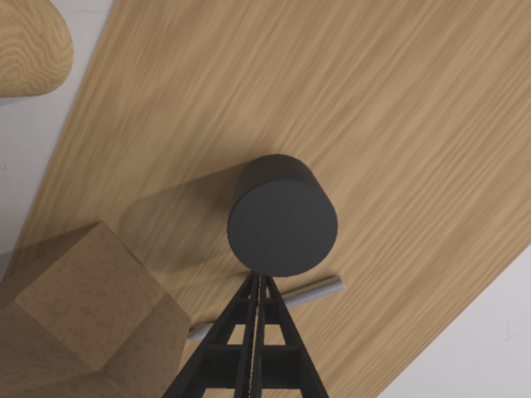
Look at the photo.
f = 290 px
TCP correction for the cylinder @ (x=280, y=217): right by 0.4 inches / up by 2.0 inches
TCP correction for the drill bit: right by 0.6 inches / down by 0.5 inches
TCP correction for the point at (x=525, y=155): right by 5.1 inches / up by 2.6 inches
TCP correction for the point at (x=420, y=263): right by 3.5 inches / up by 0.2 inches
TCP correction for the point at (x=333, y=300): right by 1.6 inches / down by 0.8 inches
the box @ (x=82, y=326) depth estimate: 4.1 inches
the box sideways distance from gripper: left by 2.4 inches
